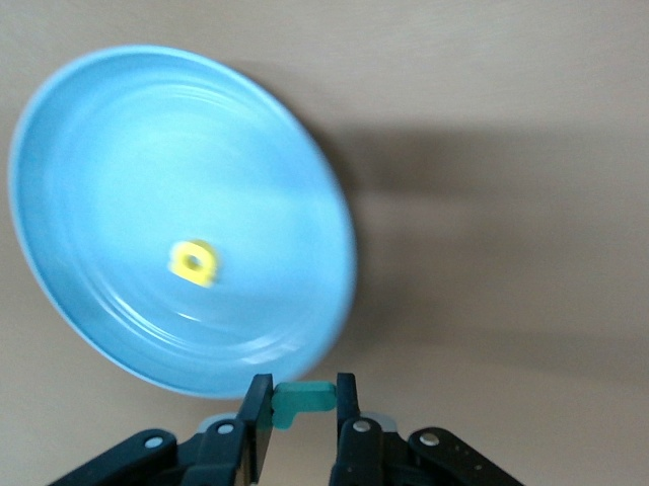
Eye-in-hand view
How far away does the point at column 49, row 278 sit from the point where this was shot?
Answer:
roughly 24.2 centimeters
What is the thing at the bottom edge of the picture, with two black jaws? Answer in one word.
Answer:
Gripper
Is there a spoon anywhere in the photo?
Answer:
No, there isn't.
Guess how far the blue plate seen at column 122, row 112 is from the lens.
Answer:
roughly 21.1 centimeters
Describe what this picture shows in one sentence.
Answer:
A black robot gripper holds a small teal piece near a blue plate with a small yellow piece on it, against a plain beige surface.
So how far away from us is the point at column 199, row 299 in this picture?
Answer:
roughly 24.5 centimeters
